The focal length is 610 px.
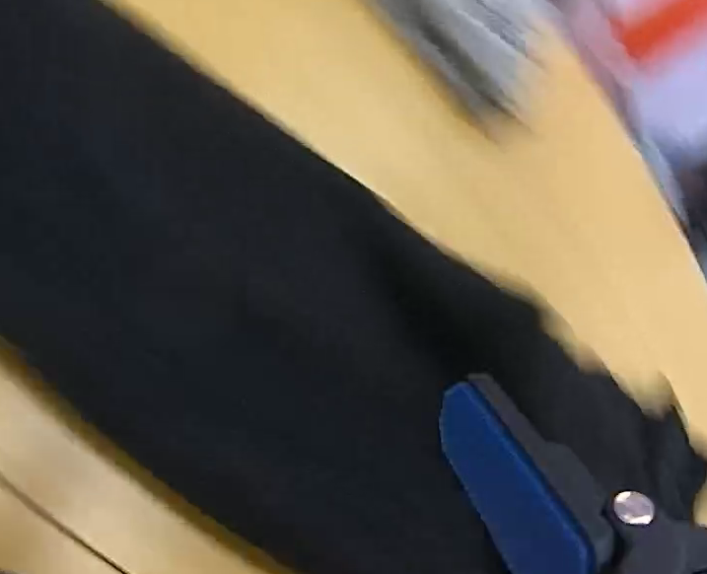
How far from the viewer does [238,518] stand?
18.8 centimetres

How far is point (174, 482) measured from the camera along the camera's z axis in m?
0.178

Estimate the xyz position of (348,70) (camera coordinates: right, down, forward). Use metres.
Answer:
(0.000, -0.121, 0.326)

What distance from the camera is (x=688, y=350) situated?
2.243ft

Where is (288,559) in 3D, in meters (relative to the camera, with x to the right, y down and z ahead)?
(-0.018, 0.098, 0.201)

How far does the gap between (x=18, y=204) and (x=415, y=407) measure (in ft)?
0.579

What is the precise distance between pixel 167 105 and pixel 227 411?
0.117 metres

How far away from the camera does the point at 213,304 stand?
202 millimetres

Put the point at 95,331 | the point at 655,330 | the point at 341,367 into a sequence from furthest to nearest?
the point at 655,330 → the point at 341,367 → the point at 95,331

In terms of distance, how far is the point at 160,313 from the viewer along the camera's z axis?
0.617 ft

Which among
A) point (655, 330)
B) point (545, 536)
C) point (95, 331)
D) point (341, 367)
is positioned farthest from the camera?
point (655, 330)

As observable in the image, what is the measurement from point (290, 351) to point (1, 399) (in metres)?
0.103

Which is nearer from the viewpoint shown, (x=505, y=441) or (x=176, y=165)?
(x=505, y=441)

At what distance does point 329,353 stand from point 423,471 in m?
0.068

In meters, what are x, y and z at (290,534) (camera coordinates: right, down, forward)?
(-0.018, 0.087, 0.199)

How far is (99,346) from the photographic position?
6.70 inches

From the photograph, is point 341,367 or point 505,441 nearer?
point 505,441

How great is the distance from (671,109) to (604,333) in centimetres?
353.8

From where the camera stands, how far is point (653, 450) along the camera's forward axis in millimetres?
444

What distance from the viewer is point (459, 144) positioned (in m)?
0.393

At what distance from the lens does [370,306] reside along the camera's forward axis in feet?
0.839

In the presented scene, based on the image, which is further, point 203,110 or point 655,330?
point 655,330

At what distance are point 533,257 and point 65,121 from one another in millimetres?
329
